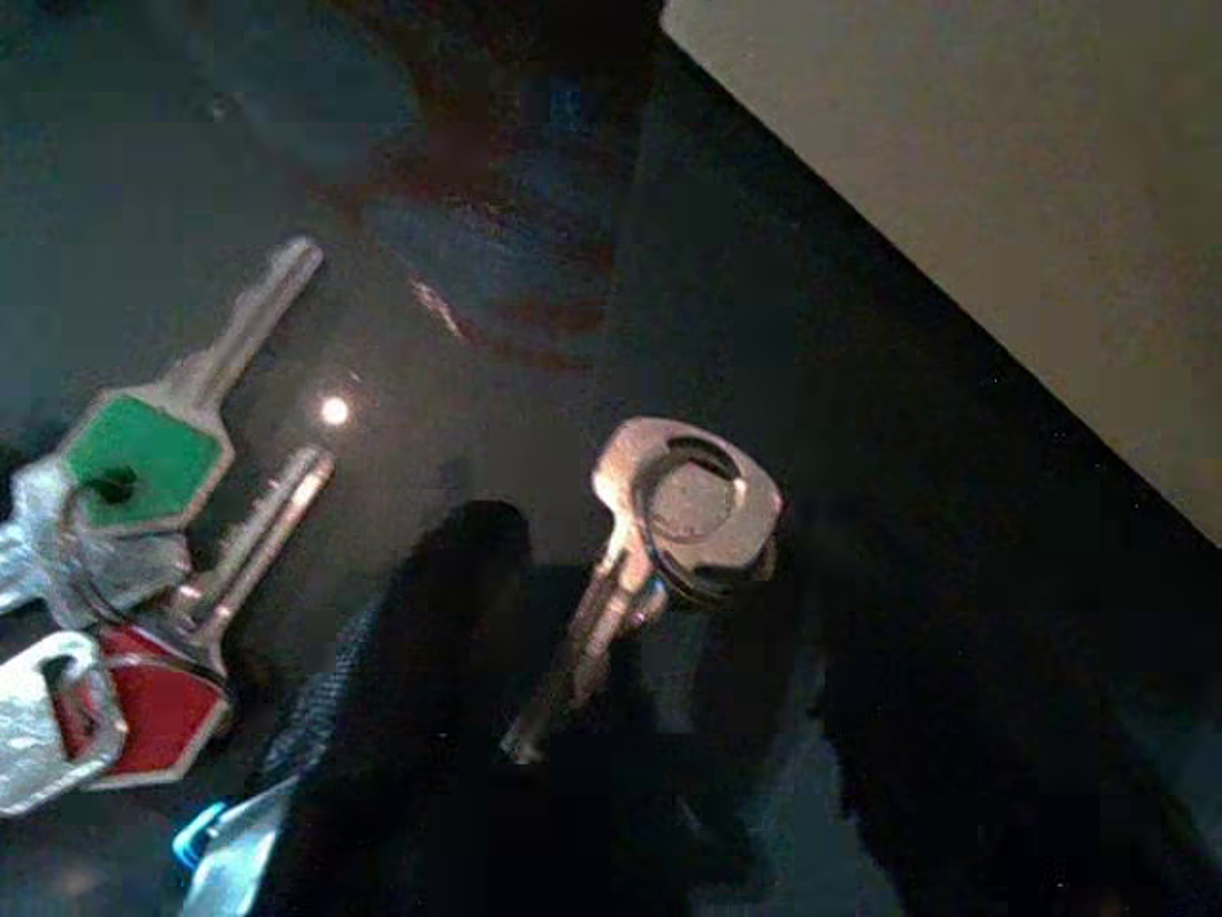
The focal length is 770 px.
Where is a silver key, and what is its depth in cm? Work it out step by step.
Position in the image: (41, 772)
Opposite edges: (63, 633), (63, 793)
Apparent span = 793 − 633 = 160 px
Actual span ≈ 2.2 cm
Depth = focal length × actual span ÷ apparent span = 770 × 2.2 ÷ 160 = 10.6 cm
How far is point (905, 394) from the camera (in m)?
0.133
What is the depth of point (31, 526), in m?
0.113
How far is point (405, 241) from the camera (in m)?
0.132
